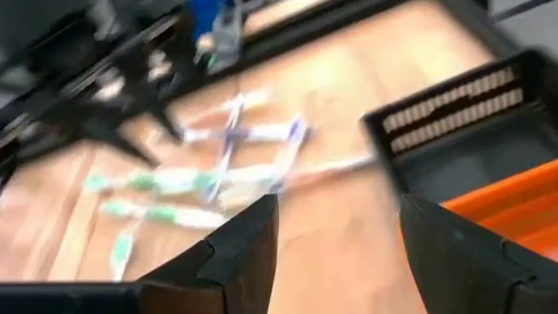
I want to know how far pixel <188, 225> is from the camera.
38.5 centimetres.
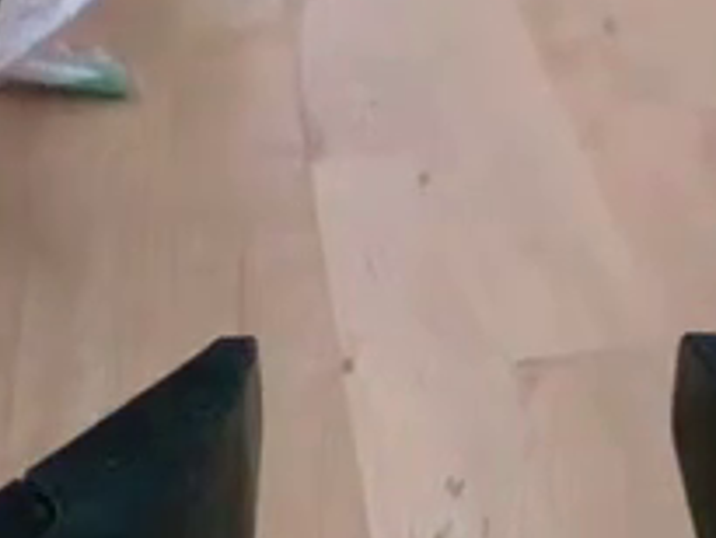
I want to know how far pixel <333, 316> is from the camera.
33.7 centimetres.
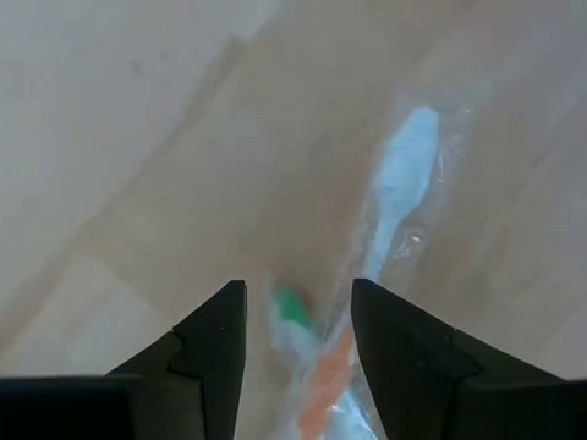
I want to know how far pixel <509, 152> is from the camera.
13.6 centimetres.
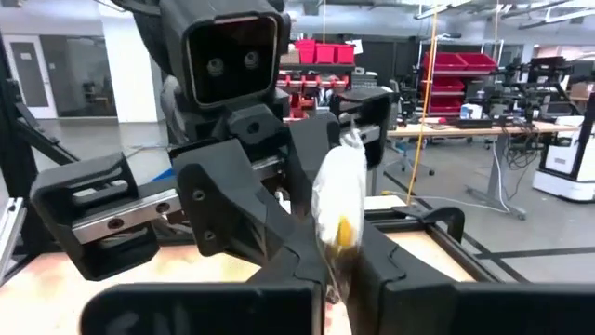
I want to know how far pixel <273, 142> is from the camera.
16.2 centimetres.
